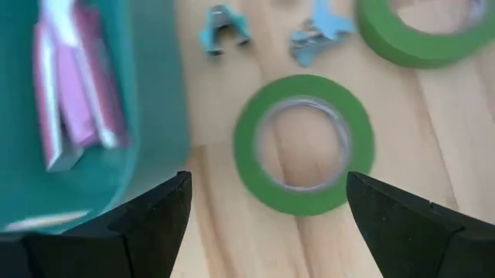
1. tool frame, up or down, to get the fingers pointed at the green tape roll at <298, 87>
Up
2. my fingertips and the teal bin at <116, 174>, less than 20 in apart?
Yes
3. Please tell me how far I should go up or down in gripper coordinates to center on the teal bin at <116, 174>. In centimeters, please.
Down 6.2 cm
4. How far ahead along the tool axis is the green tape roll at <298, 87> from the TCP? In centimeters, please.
11.9 cm
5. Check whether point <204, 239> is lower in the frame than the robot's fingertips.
Yes
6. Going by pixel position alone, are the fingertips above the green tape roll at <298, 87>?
No
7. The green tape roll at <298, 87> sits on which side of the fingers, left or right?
Right
